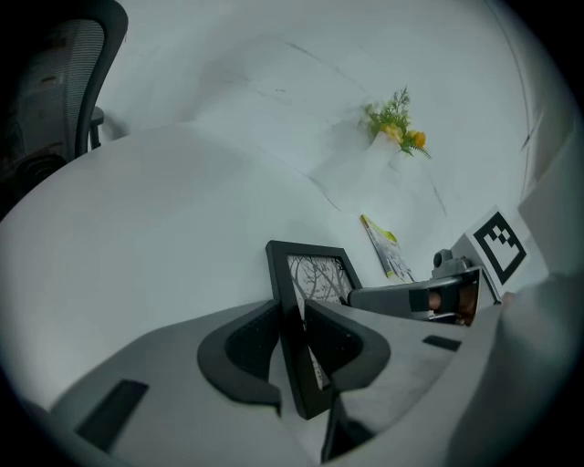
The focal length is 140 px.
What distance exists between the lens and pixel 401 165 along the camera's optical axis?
385 millimetres

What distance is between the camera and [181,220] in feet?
0.368

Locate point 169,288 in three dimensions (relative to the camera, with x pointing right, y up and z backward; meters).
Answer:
(-0.086, -0.039, -0.074)

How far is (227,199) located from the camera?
0.168 metres

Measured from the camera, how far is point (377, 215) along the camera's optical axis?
1.753ft

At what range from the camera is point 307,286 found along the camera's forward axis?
0.441 feet

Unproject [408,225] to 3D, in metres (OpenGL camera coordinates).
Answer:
(0.576, 0.038, -0.564)

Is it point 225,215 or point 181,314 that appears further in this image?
point 225,215

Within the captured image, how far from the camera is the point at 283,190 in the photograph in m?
0.270

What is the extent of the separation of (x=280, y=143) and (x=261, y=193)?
0.249m

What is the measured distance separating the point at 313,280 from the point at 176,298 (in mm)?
123

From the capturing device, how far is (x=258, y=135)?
0.348 meters

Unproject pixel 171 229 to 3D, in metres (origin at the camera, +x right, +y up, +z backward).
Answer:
(-0.109, 0.004, -0.101)

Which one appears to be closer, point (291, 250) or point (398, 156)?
point (291, 250)

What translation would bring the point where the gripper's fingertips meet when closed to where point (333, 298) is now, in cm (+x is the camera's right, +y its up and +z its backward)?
(3.8, -1.9, -3.0)

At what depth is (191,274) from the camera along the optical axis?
3.55 inches

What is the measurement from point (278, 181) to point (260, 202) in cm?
11.4

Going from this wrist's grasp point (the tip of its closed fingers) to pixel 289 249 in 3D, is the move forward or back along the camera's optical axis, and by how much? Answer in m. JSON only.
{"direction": "forward", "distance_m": 0.036}

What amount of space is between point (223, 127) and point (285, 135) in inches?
7.41

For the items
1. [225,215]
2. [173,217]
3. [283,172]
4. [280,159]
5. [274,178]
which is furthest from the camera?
[280,159]

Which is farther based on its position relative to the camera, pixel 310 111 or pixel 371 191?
pixel 371 191

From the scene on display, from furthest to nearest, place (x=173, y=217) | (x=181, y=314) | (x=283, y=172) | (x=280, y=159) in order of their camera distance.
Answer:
(x=280, y=159) > (x=283, y=172) > (x=173, y=217) > (x=181, y=314)

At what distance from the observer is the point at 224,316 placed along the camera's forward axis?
74 millimetres

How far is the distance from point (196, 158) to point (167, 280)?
0.209 meters

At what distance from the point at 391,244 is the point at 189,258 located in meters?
0.547

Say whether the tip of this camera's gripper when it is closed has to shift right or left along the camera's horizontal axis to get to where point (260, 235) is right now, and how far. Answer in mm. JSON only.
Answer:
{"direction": "left", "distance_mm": 45}

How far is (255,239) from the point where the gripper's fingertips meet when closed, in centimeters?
7.9
